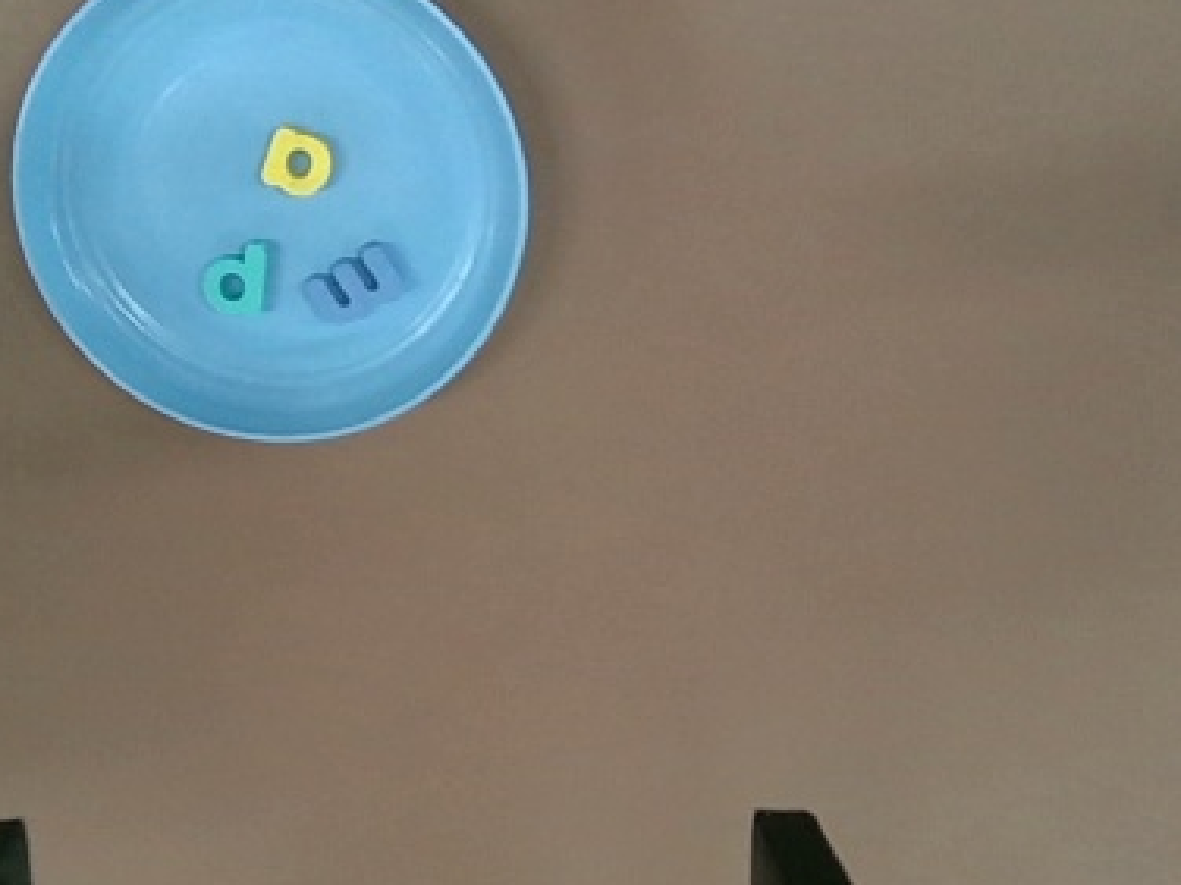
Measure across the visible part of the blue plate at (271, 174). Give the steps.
Physical span ≈ 19.7 cm
Edge pixels: (14, 191), (526, 191)
Apparent span = 526 - 14 = 512 px
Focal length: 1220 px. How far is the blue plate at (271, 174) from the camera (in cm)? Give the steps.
Depth = focal length * physical span / apparent span = 1220 * 19.7 / 512 = 46.9 cm
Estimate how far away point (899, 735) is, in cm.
59.5
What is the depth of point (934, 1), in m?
0.469
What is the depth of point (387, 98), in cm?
47.6
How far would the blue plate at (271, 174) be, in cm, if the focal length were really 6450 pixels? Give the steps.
Depth = focal length * physical span / apparent span = 6450 * 19.7 / 512 = 248.2 cm
